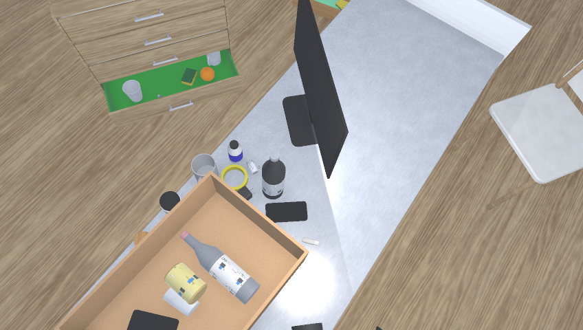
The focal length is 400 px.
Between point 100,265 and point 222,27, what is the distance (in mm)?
1327

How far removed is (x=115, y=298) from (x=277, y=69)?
1.668 meters

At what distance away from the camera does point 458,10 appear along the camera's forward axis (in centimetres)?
171.3

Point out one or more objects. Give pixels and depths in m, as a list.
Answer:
- bottle (273, 176): 1.239 m
- phone (287, 212): 1.401 m
- monitor (315, 94): 1.337 m

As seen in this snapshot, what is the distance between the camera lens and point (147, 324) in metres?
1.232

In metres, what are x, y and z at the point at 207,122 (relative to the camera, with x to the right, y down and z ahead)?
(-0.489, -0.250, 2.332)

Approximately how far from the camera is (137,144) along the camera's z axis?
2251 mm

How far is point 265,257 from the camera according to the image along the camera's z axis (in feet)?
4.399

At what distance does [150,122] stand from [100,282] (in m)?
1.350

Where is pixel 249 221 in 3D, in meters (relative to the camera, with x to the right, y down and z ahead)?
(-0.144, 0.193, 1.386)

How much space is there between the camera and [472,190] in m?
2.265

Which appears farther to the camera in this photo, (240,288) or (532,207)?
(532,207)

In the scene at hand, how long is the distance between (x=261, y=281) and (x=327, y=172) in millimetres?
420

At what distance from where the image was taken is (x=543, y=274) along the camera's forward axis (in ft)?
6.892

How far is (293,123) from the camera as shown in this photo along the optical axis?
1.538 meters

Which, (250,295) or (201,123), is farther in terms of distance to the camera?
(201,123)

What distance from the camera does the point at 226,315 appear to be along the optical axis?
126.3 centimetres

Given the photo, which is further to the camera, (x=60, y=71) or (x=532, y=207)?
(x=60, y=71)
